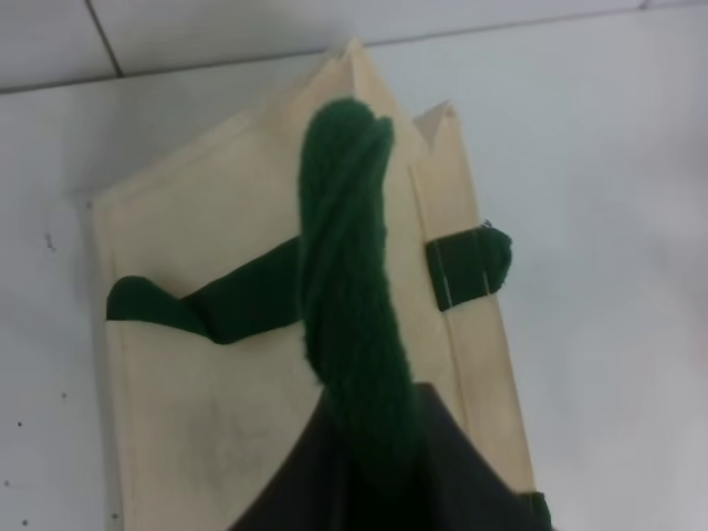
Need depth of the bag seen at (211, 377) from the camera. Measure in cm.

around 40.7 centimetres

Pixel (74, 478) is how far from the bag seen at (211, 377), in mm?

around 100 millimetres

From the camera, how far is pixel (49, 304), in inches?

around 16.6 inches

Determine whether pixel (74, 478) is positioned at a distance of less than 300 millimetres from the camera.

no

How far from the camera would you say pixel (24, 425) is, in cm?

around 40.7 centimetres

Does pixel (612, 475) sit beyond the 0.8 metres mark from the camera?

no

